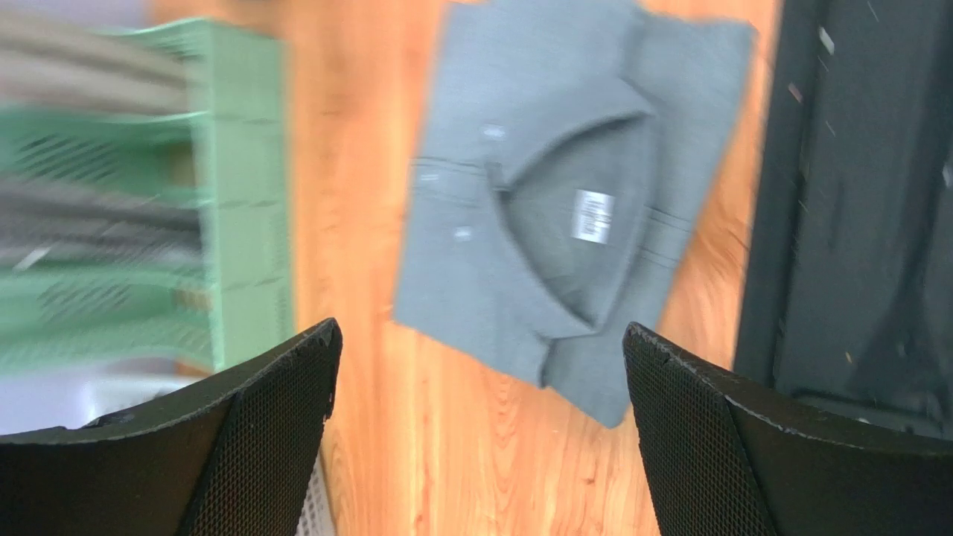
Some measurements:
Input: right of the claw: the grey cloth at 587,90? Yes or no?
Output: Yes
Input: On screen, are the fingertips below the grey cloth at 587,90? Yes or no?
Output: Yes.
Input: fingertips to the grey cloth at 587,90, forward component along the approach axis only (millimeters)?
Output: About 209 mm.
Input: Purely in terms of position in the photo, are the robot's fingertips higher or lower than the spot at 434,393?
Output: Higher.
